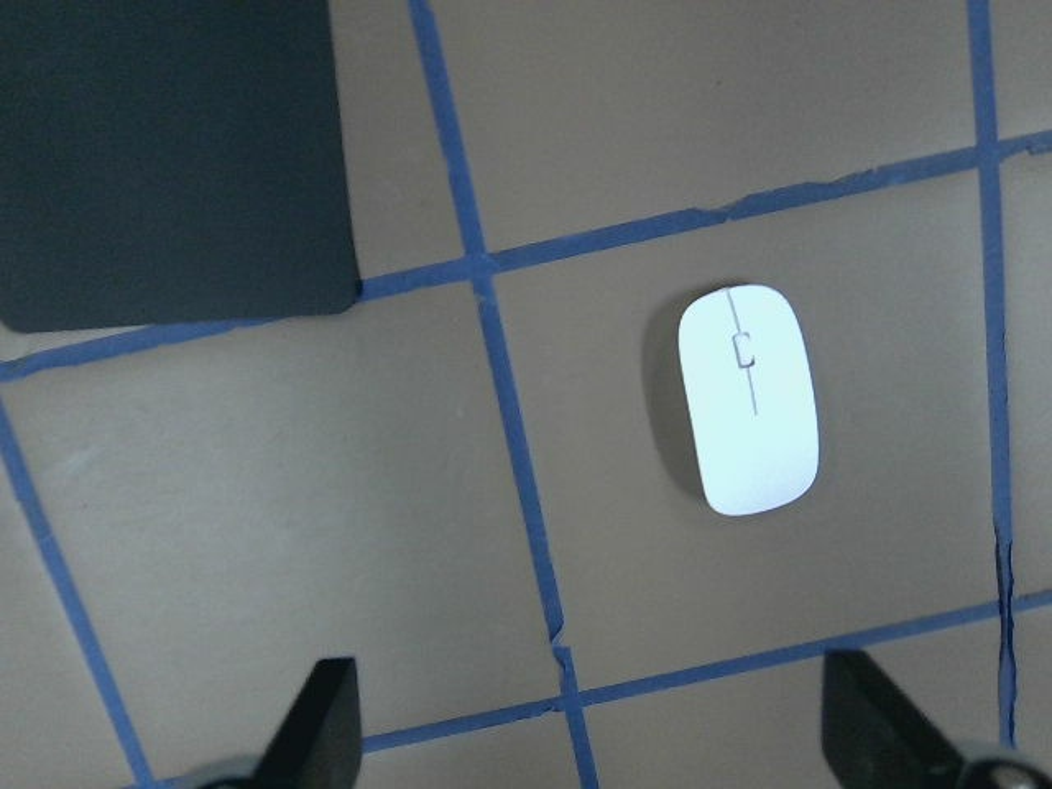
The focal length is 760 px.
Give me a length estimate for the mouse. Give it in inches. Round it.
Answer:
~4 inches
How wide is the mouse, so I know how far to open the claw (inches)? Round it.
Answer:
~2 inches
